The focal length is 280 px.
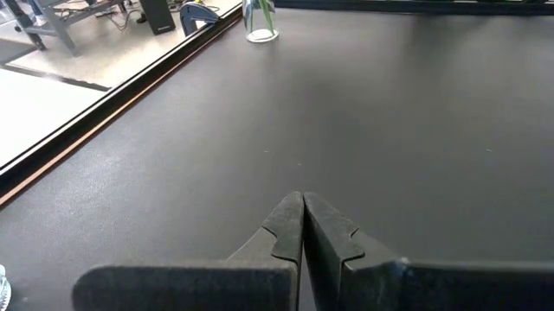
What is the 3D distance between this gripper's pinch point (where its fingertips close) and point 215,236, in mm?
141

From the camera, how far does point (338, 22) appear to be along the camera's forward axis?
1.655 feet

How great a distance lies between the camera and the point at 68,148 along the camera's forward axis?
0.334 metres

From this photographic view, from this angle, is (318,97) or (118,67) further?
(118,67)

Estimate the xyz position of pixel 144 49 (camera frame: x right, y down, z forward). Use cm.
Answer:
(-135.4, -109.2, 280.1)

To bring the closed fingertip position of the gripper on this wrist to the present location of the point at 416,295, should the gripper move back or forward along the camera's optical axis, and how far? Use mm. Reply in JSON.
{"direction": "back", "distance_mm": 74}

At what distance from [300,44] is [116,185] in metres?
0.343

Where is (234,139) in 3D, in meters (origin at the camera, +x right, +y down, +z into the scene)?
(-0.049, -0.021, 0.311)

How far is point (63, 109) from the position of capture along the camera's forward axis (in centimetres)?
217.0

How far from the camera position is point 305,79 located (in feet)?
1.254

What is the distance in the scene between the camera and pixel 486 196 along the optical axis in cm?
22.4

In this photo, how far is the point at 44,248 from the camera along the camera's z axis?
23.9 centimetres

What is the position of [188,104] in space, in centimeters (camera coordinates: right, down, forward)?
(-12.0, -7.0, 37.1)

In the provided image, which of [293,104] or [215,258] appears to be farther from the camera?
[293,104]

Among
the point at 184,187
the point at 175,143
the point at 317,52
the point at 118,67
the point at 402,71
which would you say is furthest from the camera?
the point at 118,67

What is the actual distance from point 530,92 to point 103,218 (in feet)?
1.509

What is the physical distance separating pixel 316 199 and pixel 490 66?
0.386m

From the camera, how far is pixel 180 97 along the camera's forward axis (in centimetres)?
38.7

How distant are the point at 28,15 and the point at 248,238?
416.1 cm

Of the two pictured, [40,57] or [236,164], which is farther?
[40,57]

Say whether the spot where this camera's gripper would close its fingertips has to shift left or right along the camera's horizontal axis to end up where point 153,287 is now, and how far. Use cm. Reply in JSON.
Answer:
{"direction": "left", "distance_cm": 2.6}

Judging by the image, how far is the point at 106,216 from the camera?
0.256 meters

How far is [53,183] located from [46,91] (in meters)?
2.843

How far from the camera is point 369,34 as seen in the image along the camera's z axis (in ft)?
1.495

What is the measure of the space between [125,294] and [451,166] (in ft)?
0.904

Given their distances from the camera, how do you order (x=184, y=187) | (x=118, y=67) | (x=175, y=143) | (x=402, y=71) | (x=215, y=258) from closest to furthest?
(x=215, y=258), (x=184, y=187), (x=175, y=143), (x=402, y=71), (x=118, y=67)

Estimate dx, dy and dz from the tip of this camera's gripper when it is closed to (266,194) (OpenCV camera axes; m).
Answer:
(-0.021, 0.014, 0.142)
